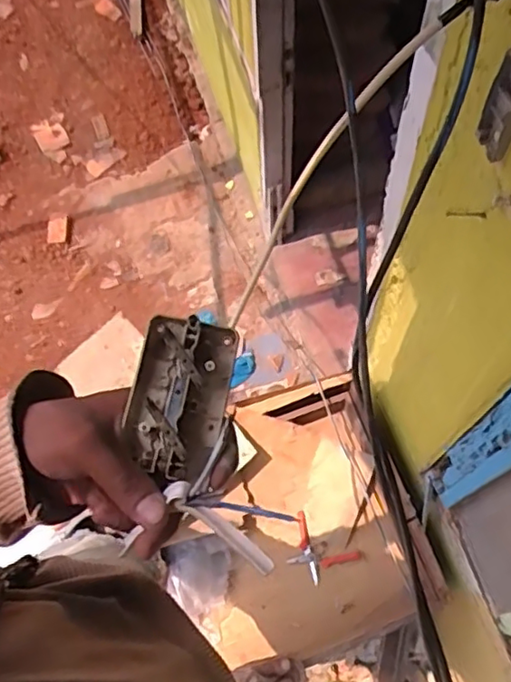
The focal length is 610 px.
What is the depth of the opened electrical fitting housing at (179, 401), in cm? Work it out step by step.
Edge pixels: (209, 323), (160, 488)
Actual size ≈ 10.2 cm
Apparent size = √((209 − 160)² + (488 − 323)²) = 172 px
Depth = focal length × actual size / apparent size = 610 × 10.2 / 172 = 36.2 cm
